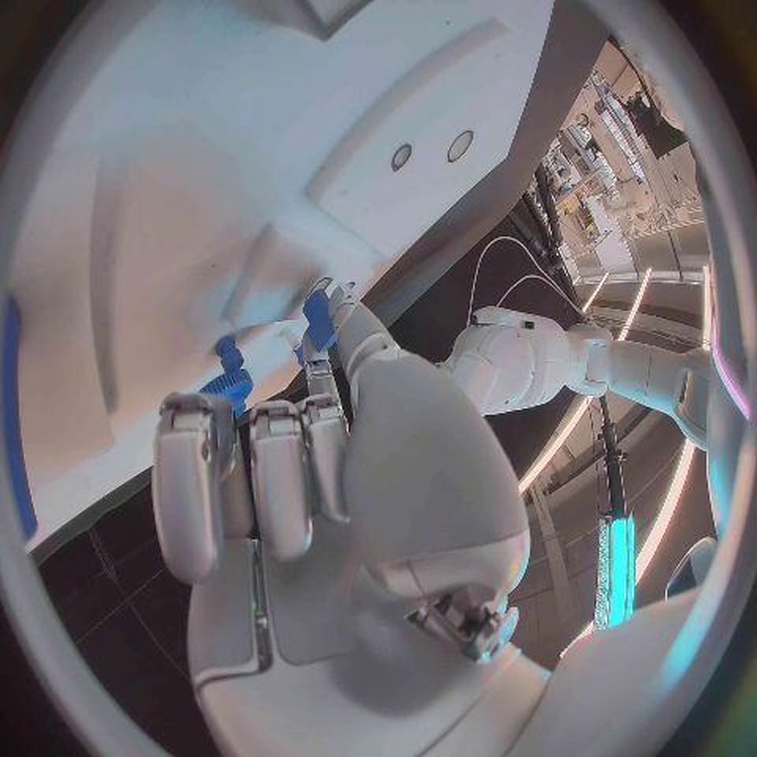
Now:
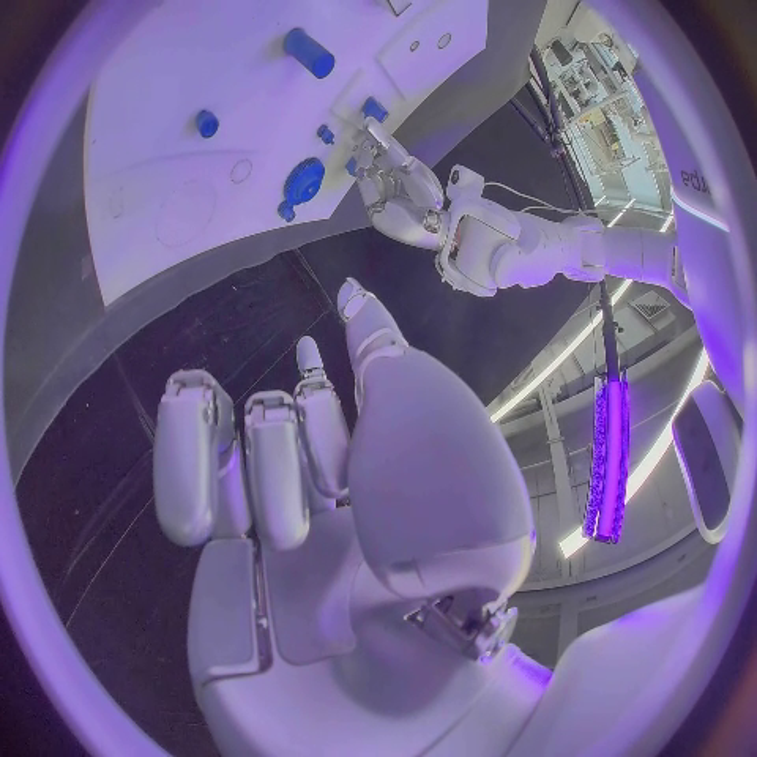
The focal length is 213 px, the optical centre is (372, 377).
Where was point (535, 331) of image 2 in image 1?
[526, 445]
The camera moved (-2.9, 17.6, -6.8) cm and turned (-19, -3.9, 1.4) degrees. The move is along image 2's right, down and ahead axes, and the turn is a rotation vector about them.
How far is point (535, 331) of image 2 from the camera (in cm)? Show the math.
In image 1: (526, 445)
Lens distortion: too large to triangulate
Depth ≈ 106.1 cm
